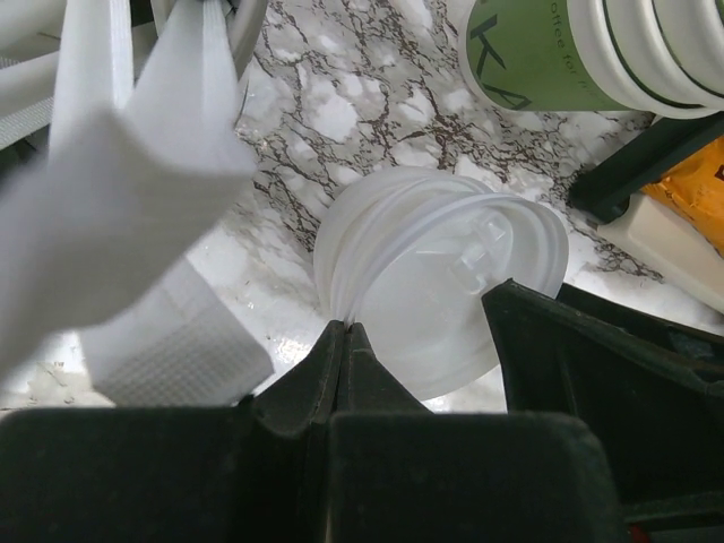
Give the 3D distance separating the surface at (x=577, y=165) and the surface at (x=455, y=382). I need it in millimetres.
about 166mm
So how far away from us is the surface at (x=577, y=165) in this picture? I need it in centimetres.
about 26.8cm
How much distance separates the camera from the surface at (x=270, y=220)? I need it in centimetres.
about 22.4cm
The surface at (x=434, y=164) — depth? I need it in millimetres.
about 242mm
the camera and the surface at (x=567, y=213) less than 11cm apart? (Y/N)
N
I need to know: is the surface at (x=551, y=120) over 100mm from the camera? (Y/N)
Y
